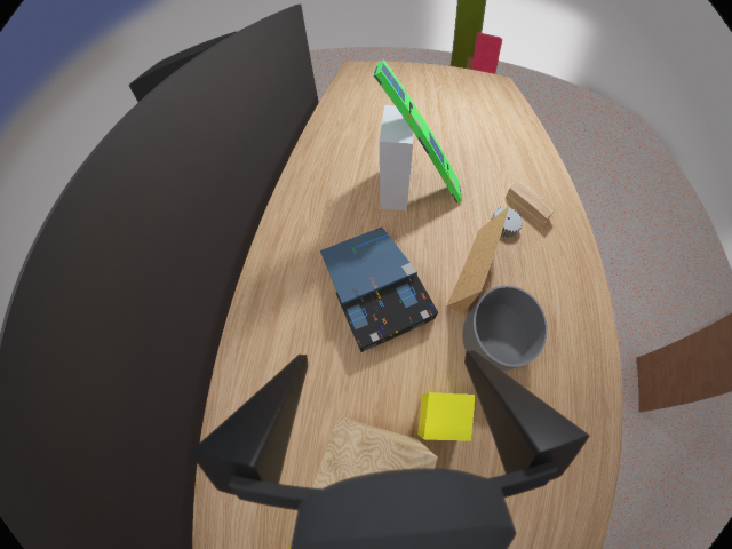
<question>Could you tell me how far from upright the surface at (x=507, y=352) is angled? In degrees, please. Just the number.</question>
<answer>90</answer>
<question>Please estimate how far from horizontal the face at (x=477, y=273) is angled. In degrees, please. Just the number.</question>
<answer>72</answer>
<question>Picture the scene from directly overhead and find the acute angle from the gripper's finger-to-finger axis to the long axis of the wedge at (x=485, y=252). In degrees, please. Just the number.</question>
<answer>60</answer>
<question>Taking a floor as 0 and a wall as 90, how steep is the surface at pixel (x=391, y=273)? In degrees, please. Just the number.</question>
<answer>17</answer>
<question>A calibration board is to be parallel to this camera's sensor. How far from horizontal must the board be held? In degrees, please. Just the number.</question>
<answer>27</answer>
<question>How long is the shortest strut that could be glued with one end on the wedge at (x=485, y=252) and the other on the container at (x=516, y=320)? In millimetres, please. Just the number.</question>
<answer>5</answer>
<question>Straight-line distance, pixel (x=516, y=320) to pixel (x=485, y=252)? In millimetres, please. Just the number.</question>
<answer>106</answer>
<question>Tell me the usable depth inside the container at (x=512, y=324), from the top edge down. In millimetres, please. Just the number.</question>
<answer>48</answer>
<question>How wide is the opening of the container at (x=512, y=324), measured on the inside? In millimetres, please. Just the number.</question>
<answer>95</answer>
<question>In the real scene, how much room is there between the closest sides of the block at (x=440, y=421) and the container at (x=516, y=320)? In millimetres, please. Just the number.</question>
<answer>44</answer>
